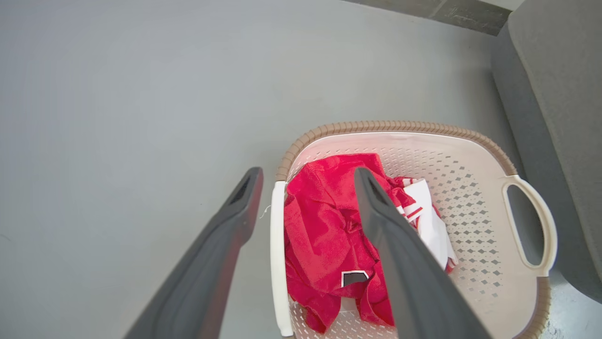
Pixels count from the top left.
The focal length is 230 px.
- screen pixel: not in frame
